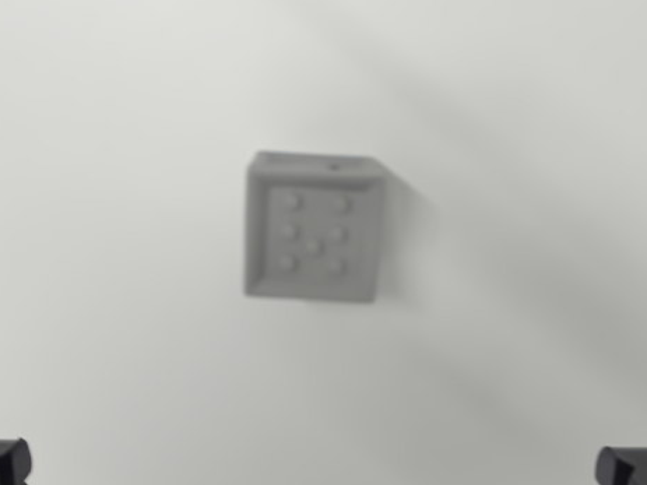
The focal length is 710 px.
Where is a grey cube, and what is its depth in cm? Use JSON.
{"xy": [312, 204], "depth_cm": 27.9}
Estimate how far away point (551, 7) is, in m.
0.30
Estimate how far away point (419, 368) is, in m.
0.35
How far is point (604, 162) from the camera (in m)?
0.32
